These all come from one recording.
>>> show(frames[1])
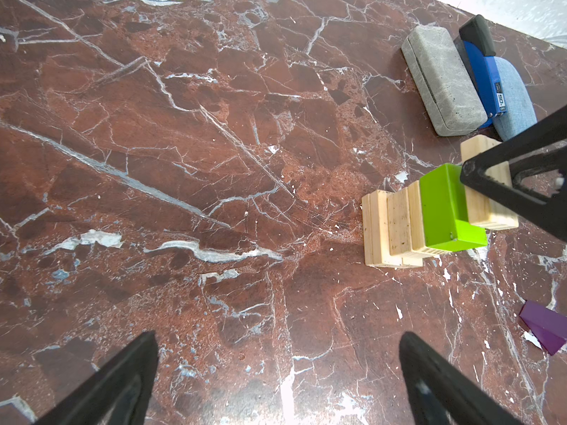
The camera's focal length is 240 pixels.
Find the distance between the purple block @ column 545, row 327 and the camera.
0.289 m
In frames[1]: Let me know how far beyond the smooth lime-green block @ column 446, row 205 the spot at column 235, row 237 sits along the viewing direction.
0.047 m
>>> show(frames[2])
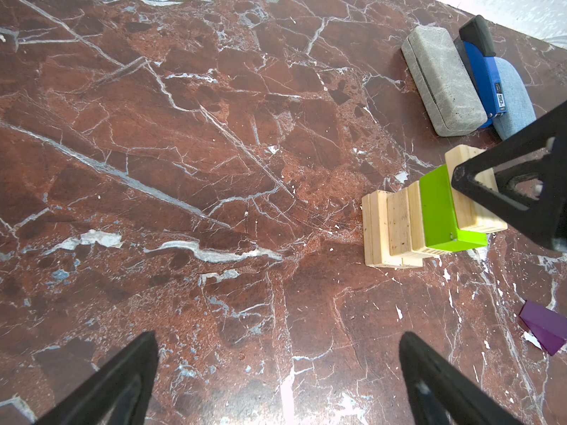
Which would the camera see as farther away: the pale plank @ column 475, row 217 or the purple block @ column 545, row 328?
the purple block
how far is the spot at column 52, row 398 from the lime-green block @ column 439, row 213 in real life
0.319 m
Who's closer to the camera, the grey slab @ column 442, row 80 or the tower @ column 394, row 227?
the tower
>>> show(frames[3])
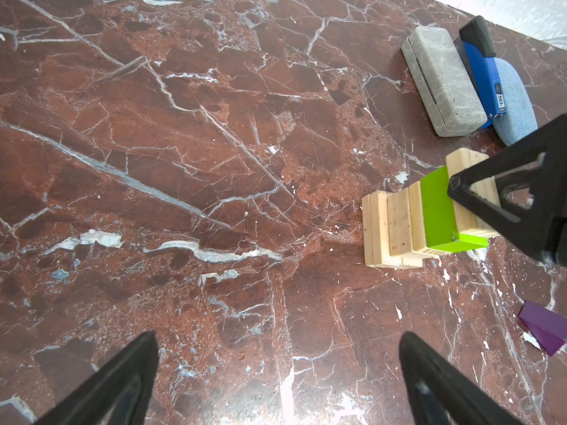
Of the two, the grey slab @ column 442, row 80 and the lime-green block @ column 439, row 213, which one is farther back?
the grey slab
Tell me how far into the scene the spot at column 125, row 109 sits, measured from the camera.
0.242 m
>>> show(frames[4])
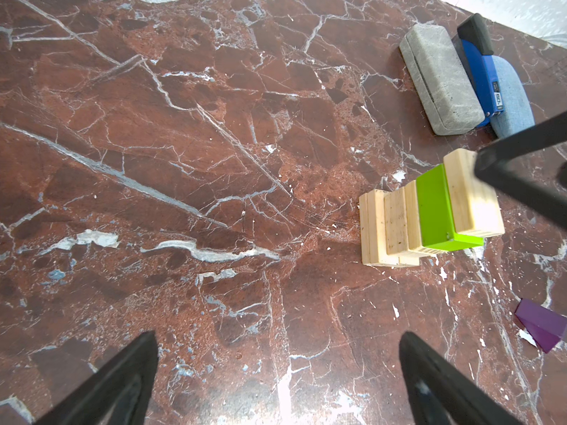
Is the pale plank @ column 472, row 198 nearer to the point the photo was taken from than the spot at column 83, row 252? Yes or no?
yes
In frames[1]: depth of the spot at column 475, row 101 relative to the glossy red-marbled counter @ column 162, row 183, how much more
0.115 m
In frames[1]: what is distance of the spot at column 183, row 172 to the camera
0.241 m
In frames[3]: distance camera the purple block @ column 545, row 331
0.289 m
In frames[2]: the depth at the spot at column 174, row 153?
0.244 m
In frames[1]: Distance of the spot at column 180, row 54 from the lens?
0.278 m
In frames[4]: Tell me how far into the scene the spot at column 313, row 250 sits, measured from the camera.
0.256 m
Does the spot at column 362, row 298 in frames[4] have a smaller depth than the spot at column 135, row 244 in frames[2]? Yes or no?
no
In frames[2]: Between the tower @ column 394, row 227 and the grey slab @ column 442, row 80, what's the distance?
0.239 m
